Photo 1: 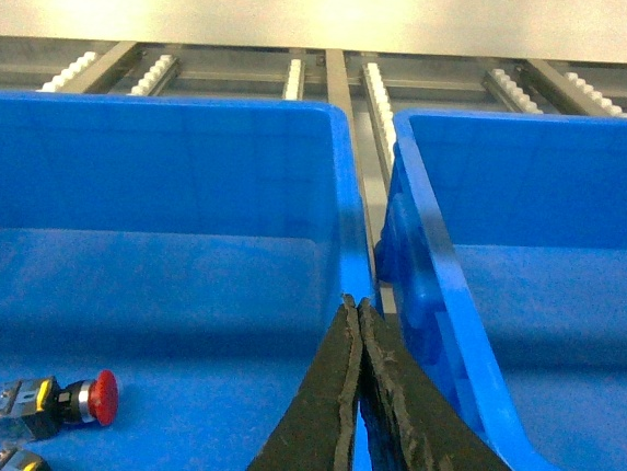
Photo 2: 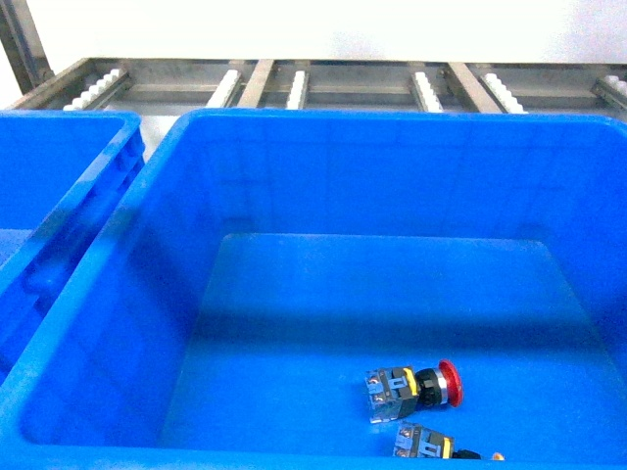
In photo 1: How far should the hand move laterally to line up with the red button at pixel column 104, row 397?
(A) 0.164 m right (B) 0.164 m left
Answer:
(B)
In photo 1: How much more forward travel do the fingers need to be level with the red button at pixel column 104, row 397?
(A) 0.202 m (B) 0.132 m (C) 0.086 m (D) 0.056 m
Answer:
(B)
